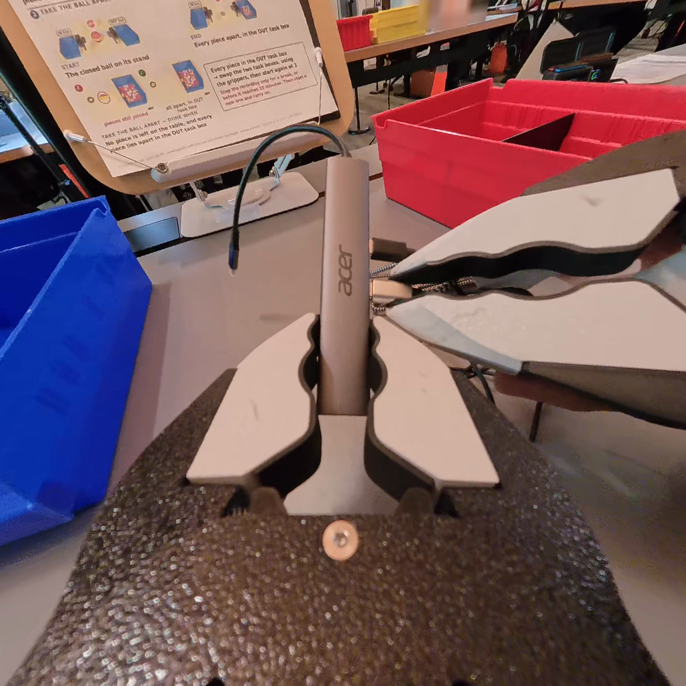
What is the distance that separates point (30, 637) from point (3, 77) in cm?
82.8

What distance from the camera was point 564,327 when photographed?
0.090 metres

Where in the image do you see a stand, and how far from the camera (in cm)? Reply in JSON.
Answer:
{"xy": [289, 197], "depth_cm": 48.4}

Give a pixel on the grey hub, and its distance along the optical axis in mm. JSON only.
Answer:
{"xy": [345, 267], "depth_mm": 122}

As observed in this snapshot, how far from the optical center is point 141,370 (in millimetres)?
269

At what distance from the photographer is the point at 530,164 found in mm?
237

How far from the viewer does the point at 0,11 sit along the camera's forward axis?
0.882ft

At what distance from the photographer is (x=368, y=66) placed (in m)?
1.700

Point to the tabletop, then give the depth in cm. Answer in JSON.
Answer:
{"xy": [208, 308], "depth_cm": 32.0}

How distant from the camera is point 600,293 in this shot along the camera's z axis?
88 millimetres

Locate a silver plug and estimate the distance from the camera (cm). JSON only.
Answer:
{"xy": [388, 289], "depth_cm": 12.5}

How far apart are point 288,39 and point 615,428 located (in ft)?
1.675

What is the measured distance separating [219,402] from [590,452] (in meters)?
0.212

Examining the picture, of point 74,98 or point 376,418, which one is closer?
point 376,418

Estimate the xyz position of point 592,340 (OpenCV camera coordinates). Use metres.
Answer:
(0.074, -0.001, 0.086)

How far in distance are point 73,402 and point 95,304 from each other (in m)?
0.091

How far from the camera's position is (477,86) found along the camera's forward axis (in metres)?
0.415

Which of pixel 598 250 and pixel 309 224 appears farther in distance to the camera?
pixel 309 224

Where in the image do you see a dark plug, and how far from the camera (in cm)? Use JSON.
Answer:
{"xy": [388, 245], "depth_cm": 12.9}

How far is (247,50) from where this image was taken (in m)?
0.336

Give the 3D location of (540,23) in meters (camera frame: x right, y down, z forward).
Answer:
(1.842, -2.988, 2.691)

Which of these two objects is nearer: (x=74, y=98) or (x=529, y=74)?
(x=74, y=98)
